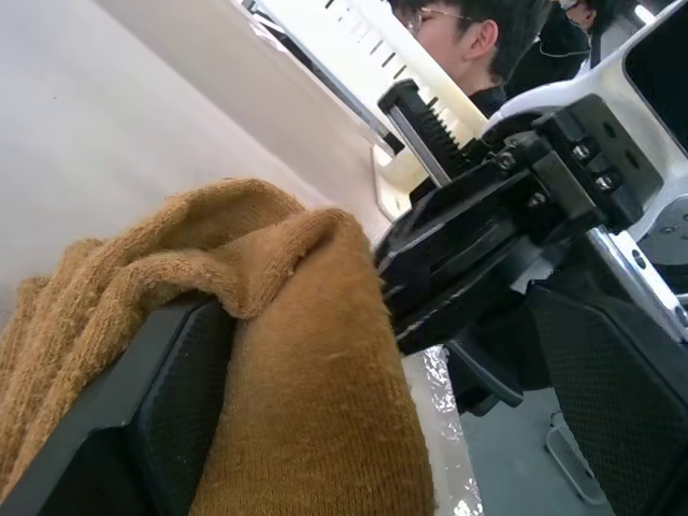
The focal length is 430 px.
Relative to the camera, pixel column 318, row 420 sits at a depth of 67 mm.
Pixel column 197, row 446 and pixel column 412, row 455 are 37 mm apart.
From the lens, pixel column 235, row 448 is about 73 mm away.
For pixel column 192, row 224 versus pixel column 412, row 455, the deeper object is pixel column 192, row 224.
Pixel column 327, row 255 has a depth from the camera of 81 mm.
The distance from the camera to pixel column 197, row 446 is 73 mm.
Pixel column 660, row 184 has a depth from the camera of 116 mm.
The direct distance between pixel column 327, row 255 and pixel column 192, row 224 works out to 39 mm.
